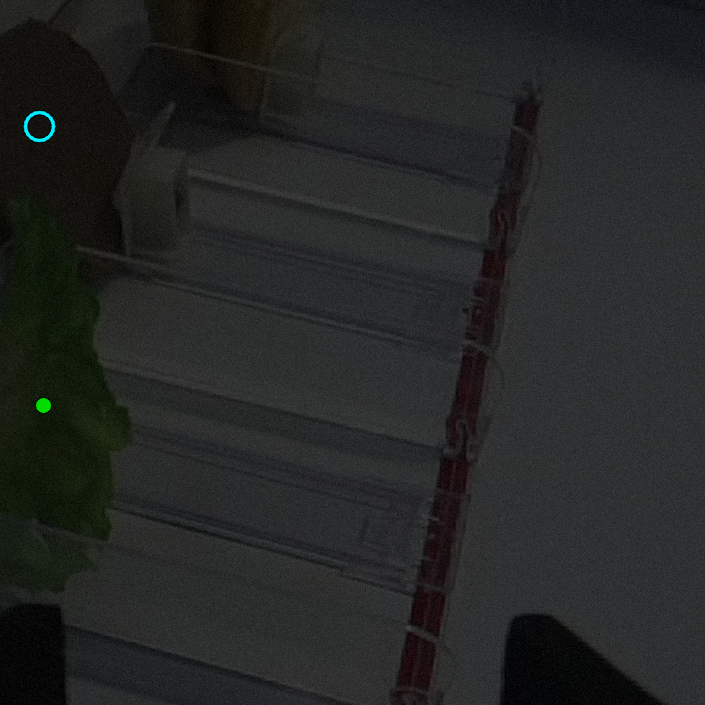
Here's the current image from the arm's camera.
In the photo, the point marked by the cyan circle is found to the left of the gripper.
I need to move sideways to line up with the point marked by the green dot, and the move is 0.068m to the left.
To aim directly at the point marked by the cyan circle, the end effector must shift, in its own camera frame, up.
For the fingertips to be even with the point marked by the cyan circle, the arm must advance 0.266m.
